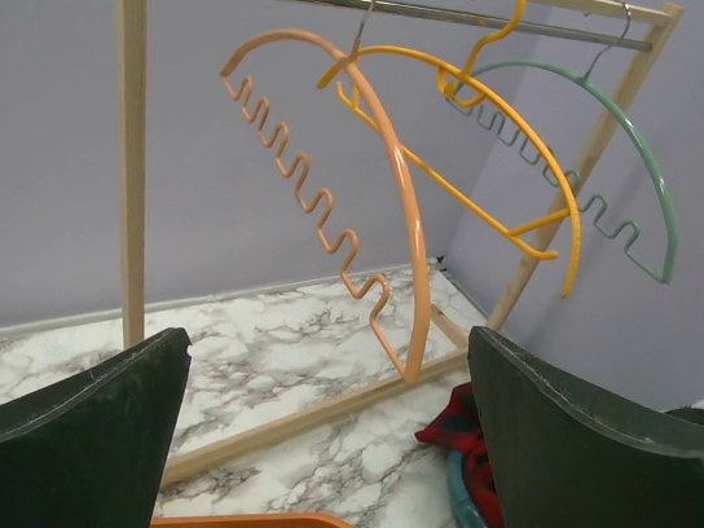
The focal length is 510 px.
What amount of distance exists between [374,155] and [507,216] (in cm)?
32.5

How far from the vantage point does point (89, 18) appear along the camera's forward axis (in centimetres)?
57.0

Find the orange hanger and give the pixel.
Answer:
(410, 231)

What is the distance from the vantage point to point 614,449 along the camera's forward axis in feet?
0.219

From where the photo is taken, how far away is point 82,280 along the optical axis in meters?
0.762

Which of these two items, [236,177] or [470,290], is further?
[470,290]

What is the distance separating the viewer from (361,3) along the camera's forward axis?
0.363m

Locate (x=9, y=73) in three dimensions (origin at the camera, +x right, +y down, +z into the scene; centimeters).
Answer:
(-38.4, -21.4, 56.2)

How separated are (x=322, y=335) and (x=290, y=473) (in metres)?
0.270

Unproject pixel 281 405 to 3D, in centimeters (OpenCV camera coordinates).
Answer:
(-10.5, 21.1, 74.9)

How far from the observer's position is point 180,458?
0.613m

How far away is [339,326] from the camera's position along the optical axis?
916 millimetres

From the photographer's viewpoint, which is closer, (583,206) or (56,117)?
(56,117)

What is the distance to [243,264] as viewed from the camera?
2.966 feet

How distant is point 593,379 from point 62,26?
968 mm

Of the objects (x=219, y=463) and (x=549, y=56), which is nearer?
(x=219, y=463)

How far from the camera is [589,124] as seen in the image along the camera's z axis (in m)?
0.866

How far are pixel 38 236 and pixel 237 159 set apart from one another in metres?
0.297
